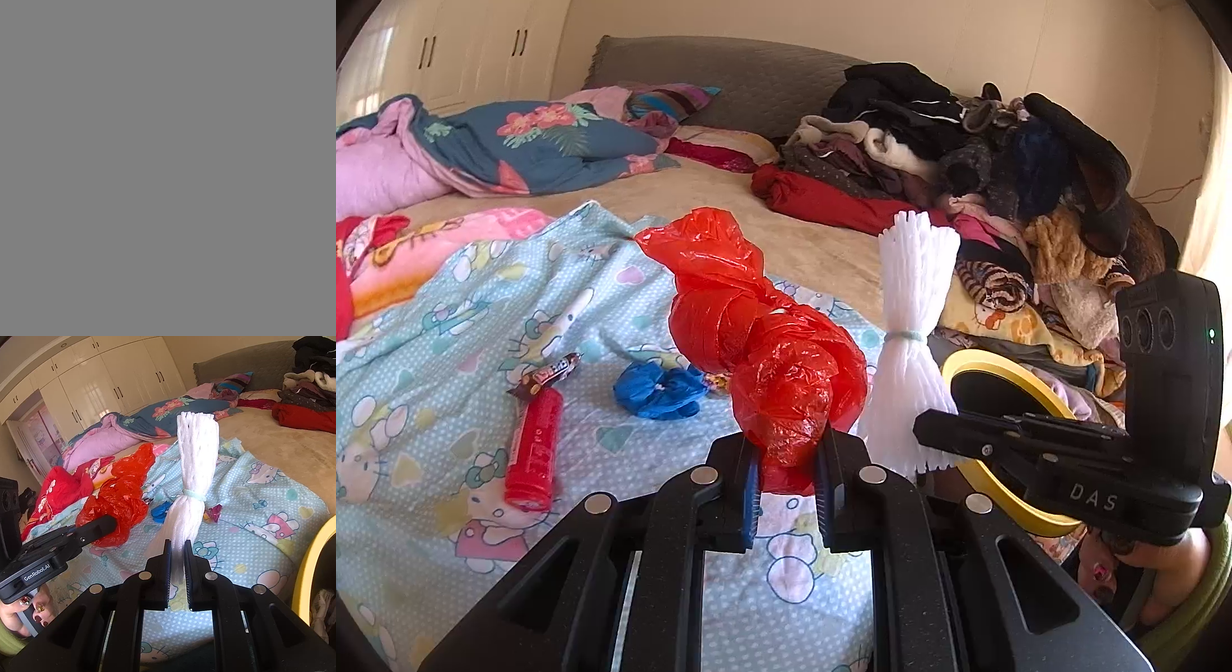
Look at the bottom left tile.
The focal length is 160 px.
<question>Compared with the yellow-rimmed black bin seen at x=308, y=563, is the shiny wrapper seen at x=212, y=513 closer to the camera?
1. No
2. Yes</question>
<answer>1</answer>
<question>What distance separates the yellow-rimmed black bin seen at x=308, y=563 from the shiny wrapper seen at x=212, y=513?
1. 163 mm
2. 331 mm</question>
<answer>1</answer>
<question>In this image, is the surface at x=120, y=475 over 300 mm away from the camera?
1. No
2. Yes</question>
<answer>1</answer>
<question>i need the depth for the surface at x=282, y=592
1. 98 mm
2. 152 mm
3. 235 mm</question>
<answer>2</answer>
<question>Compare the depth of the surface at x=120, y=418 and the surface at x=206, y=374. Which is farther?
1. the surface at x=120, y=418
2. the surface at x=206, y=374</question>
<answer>2</answer>
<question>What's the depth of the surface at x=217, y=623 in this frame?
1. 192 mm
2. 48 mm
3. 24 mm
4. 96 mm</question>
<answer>2</answer>
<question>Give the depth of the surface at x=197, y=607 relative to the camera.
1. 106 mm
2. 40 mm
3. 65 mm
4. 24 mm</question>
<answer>3</answer>
